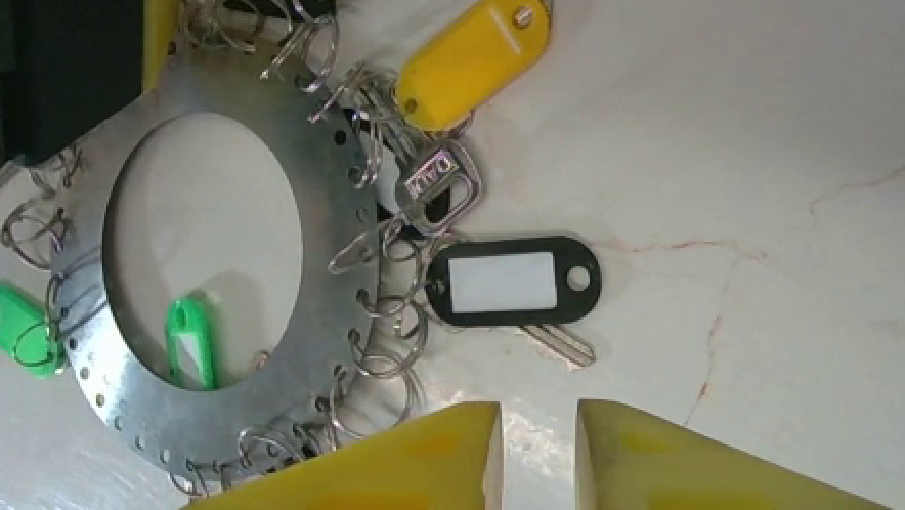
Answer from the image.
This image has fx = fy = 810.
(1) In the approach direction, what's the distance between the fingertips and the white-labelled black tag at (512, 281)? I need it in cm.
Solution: Estimated 10.2 centimetres.
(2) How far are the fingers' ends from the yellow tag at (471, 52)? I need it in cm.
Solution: Distance is 13.1 centimetres.
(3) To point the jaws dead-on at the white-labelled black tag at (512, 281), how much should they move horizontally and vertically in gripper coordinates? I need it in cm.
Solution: Shift 0.6 centimetres left and 5.0 centimetres down.
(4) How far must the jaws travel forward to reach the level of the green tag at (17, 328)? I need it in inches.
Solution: About 6.2 inches along the axis.
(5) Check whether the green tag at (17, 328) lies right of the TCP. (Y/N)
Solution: N
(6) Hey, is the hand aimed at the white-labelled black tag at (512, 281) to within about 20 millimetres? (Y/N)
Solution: N
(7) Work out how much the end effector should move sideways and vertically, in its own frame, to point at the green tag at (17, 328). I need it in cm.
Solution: Move the gripper 18.6 centimetres left and 11.2 centimetres down.
